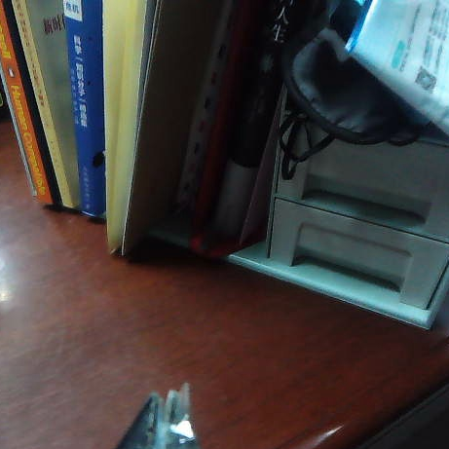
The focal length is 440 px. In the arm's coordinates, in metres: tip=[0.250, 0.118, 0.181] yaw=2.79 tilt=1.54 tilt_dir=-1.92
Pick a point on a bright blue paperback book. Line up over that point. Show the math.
Bright blue paperback book: at (87, 108)
Spot straight below the gripper: below the picture
Error right in the picture ≈ -0.082 m
Error up in the picture ≈ 0.265 m
Picture right, in the arm's axes = (cos(yaw), sin(yaw)) = (cos(2.79), sin(2.79)) = (-0.939, 0.344)
Picture up, in the arm's axes = (-sin(yaw), cos(yaw)) = (-0.344, -0.939)
Move = error right × picture right + error up × picture up = -0.082 × (-0.939, 0.344) + 0.265 × (-0.344, -0.939) = (-0.014, -0.277) m
New position = tip + move = (0.250, 0.118) + (-0.014, -0.277) = (0.236, -0.159) m
Distance to move = √((-0.014)² + (-0.277)²) = 0.277 m
Lined up to begin with (within 0.02 m)? 0.277 ≥ 0.02, so no
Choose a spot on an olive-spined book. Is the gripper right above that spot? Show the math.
Olive-spined book: at (48, 97)
Spot straight below the gripper: below the picture
Error right in the picture ≈ -0.117 m
Error up in the picture ≈ 0.284 m
Picture right, in the arm's axes = (cos(yaw), sin(yaw)) = (cos(2.79), sin(2.79)) = (-0.939, 0.344)
Picture up, in the arm's axes = (-sin(yaw), cos(yaw)) = (-0.344, -0.939)
Move = error right × picture right + error up × picture up = -0.117 × (-0.939, 0.344) + 0.284 × (-0.344, -0.939) = (0.012, -0.307) m
New position = tip + move = (0.250, 0.118) + (0.012, -0.307) = (0.262, -0.189) m
Distance to move = √(0.012² + (-0.307)²) = 0.307 m
Lined up (within 0.02 m)? 0.307 ≥ 0.02, so no
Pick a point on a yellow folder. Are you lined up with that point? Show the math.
Yellow folder: at (123, 117)
Spot straight below the gripper: below the picture
Error right in the picture ≈ -0.044 m
Error up in the picture ≈ 0.211 m
Picture right, in the arm's axes = (cos(yaw), sin(yaw)) = (cos(2.79), sin(2.79)) = (-0.939, 0.344)
Picture up, in the arm's axes = (-sin(yaw), cos(yaw)) = (-0.344, -0.939)
Move = error right × picture right + error up × picture up = -0.044 × (-0.939, 0.344) + 0.211 × (-0.344, -0.939) = (-0.031, -0.213) m
New position = tip + move = (0.250, 0.118) + (-0.031, -0.213) = (0.219, -0.095) m
Distance to move = √((-0.031)² + (-0.213)²) = 0.215 m
Lined up (within 0.02 m)? 0.215 ≥ 0.02, so no
